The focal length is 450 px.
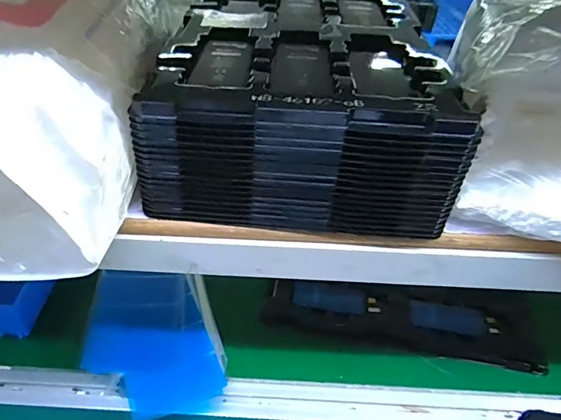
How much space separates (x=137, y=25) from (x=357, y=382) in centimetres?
42.9

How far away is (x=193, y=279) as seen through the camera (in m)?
0.541

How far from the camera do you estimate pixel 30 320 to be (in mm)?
504

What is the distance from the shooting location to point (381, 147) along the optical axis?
31.3cm

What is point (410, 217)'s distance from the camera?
1.149ft

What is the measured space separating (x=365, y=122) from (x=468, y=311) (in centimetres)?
38.5

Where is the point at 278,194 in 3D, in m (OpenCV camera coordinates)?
(-0.002, -0.011, 0.338)

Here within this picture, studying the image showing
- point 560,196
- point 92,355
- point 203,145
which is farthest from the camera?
point 92,355

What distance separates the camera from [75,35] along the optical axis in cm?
29.8

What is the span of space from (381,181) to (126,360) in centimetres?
31.3

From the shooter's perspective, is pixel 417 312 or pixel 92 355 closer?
pixel 92 355

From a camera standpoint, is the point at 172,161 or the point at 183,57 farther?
the point at 183,57

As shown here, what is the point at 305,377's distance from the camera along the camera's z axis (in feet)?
1.706

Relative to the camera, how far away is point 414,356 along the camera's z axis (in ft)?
1.757

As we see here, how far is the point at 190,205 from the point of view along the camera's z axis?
34.7cm

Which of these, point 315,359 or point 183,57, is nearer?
point 183,57

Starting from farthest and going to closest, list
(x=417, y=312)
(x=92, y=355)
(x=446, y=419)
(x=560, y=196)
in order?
(x=417, y=312) > (x=446, y=419) > (x=92, y=355) > (x=560, y=196)

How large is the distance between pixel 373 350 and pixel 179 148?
35.4cm

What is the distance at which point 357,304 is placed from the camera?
1.945ft

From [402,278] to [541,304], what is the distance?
0.294 meters

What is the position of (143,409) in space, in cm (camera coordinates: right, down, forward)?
(-13.3, 19.4, 42.0)

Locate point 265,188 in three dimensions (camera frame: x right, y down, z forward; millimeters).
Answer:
(-12, -16, 334)

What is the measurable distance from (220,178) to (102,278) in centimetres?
27.0
